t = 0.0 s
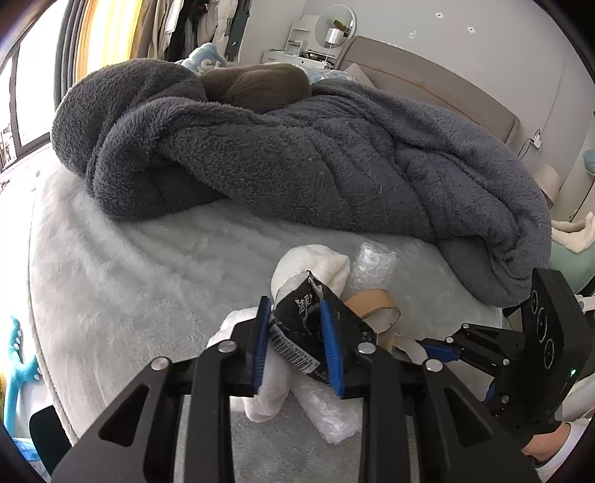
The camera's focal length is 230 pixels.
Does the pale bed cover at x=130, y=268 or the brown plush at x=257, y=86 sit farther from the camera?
Looks like the brown plush.

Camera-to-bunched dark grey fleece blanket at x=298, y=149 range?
Close to 23.6 centimeters.

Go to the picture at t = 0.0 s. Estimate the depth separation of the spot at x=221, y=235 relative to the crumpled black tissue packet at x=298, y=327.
My estimate is 13.0 centimeters.

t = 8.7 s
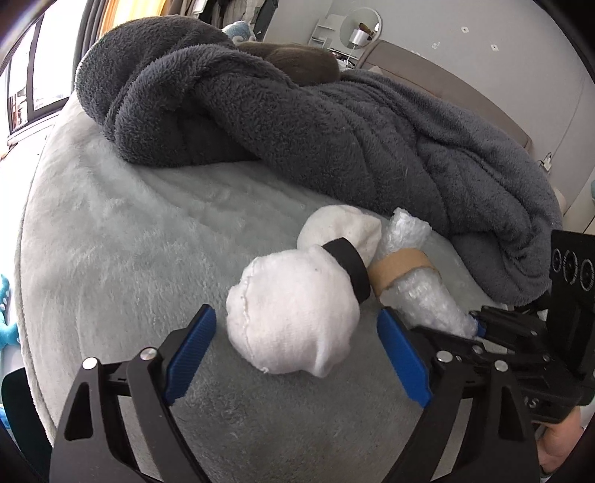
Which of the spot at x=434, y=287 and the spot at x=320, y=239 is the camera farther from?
The more distant is the spot at x=320, y=239.

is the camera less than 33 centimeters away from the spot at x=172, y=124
Yes.

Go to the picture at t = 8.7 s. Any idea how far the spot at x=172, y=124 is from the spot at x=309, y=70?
The distance is about 25.3 centimeters.

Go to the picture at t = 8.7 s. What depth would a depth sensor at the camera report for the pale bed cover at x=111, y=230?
I'd estimate 12.2 centimeters.

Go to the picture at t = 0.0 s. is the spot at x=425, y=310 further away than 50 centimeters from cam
No.

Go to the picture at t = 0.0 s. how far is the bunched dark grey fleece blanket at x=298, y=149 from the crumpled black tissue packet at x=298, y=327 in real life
The distance is about 19.6 centimeters.

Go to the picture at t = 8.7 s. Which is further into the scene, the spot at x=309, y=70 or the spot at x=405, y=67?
The spot at x=405, y=67, by depth.

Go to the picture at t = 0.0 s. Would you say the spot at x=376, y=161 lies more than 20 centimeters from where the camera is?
Yes.

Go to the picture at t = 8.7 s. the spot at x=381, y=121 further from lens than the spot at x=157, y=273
Yes.

